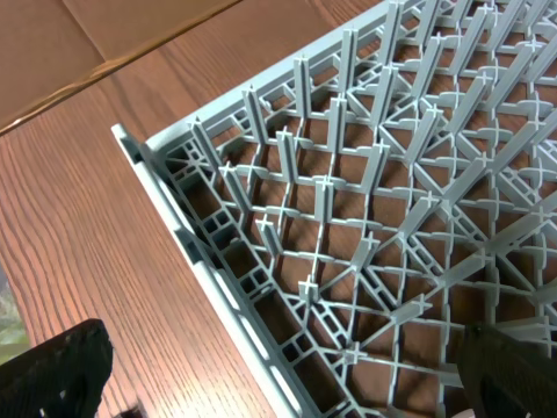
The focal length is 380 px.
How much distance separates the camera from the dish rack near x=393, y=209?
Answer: That's 35.7 centimeters.
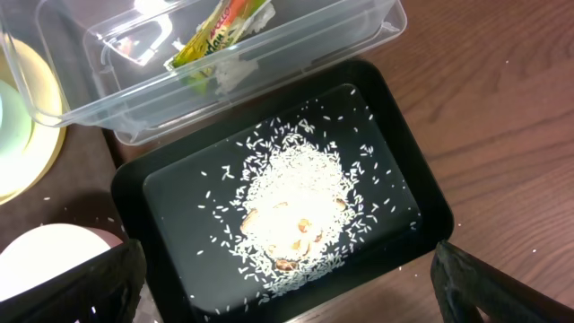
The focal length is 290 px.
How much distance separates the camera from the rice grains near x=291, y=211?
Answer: That's 29.2 centimeters.
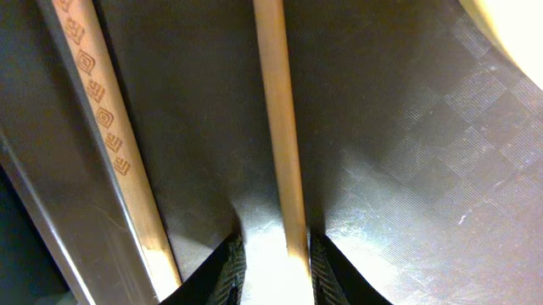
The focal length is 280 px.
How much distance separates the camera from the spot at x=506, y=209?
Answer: That's 9.0 centimeters.
